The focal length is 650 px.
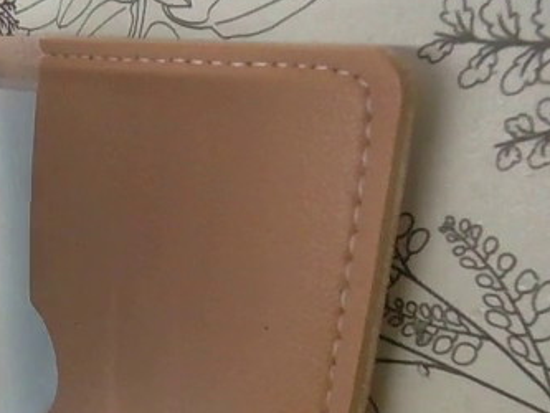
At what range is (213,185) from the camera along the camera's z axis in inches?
3.13

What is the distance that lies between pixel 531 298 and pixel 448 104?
2.1cm

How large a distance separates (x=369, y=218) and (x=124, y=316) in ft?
0.125

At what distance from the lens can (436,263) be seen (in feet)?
0.234

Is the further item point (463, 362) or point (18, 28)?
point (18, 28)

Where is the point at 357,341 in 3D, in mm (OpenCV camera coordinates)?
(9, 15, 72)

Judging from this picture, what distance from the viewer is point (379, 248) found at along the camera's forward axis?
71mm

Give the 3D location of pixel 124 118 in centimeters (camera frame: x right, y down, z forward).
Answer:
(-2.0, -1.2, 8.5)

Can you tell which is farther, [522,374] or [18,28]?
[18,28]

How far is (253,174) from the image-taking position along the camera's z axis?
0.077 m

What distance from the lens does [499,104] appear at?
6.7 centimetres

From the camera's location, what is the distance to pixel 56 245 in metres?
0.093

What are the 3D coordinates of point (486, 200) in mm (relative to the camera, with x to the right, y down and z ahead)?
(21, 0, 68)

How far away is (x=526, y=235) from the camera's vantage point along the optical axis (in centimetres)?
6.6

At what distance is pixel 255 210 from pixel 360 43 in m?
0.021

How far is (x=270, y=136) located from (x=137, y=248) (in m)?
0.025

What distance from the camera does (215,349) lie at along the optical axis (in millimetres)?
82

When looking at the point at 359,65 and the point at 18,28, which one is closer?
the point at 359,65

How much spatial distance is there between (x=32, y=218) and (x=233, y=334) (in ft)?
0.125

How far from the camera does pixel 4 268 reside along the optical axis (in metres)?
0.099

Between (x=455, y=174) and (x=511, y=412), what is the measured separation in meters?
0.025
